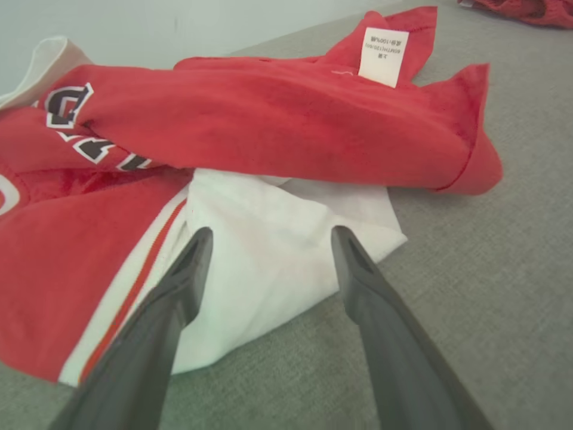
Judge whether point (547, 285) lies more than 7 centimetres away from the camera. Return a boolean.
true

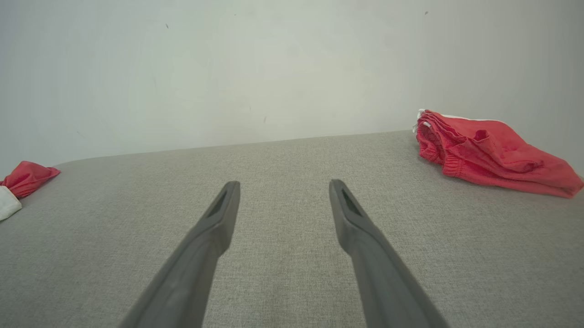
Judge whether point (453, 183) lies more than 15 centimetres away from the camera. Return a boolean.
true

